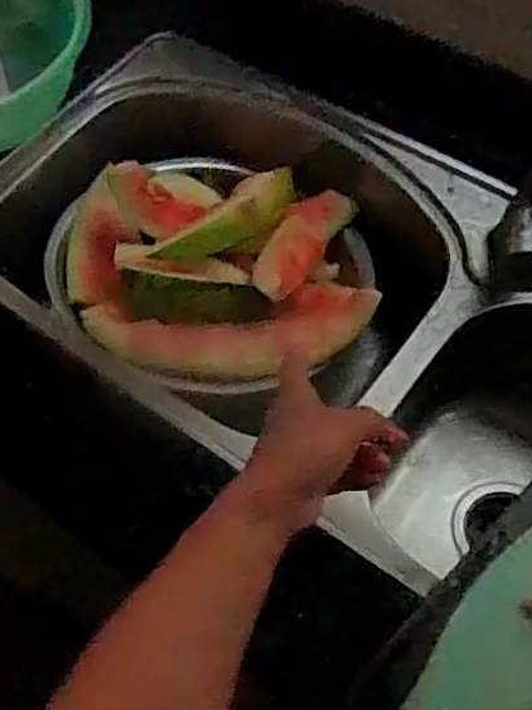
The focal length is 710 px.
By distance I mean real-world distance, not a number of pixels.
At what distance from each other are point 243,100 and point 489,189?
301 millimetres

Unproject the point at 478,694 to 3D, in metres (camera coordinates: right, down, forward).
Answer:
(0.146, 0.235, 0.496)

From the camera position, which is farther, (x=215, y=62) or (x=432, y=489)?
(x=215, y=62)

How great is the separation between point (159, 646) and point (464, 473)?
56.0cm

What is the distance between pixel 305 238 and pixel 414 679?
48.5cm

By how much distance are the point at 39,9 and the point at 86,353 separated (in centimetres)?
44.8

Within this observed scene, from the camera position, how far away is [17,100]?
0.719 metres

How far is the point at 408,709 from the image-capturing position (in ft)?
1.593

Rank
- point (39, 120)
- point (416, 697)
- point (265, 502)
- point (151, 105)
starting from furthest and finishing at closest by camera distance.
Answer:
point (151, 105), point (39, 120), point (416, 697), point (265, 502)

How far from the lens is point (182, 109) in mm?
852

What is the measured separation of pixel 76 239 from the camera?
2.611 ft

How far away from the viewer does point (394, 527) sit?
0.774 metres

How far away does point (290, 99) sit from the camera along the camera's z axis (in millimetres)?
881

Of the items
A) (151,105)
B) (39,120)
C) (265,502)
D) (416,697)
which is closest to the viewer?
(265,502)

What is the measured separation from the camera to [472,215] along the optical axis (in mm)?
780

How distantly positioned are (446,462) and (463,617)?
1.009 feet

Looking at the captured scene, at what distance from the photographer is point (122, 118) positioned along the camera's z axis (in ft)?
2.824

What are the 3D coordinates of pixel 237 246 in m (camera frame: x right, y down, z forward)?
(-0.034, -0.115, 0.778)

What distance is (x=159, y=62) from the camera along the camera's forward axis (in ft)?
2.880

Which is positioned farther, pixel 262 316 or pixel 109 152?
pixel 109 152

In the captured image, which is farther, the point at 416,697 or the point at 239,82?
the point at 239,82

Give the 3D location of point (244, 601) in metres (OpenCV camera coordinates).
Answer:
(-0.011, 0.131, 0.368)

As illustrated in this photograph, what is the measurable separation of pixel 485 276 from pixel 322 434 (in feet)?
1.236
